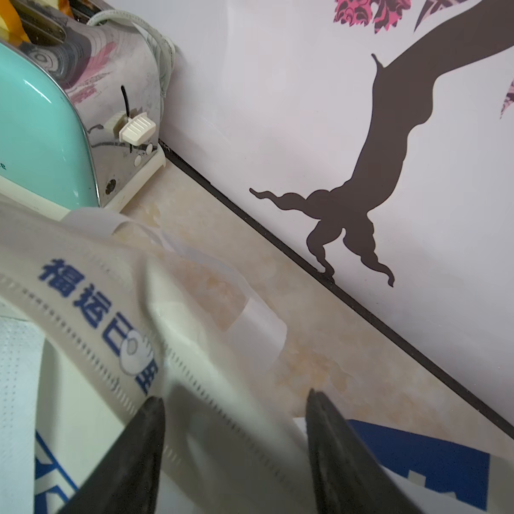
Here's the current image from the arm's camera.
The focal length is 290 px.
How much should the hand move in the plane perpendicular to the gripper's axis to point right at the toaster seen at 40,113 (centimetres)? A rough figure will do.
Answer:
left 18 centimeters; up 7 centimeters
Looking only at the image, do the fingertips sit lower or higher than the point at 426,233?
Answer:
lower
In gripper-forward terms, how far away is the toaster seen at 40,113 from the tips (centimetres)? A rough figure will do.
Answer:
~22 centimeters
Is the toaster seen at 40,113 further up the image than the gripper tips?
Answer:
yes
